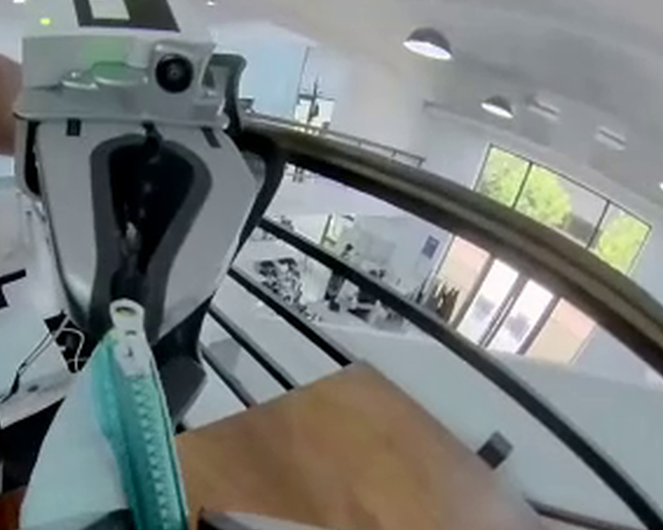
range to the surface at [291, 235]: 2.9 ft
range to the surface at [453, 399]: 7.3 ft
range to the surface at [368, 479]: 1.3 ft
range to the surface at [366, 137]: 21.8 ft
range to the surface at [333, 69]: 18.6 ft
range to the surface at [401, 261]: 25.3 ft
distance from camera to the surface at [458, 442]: 1.7 ft
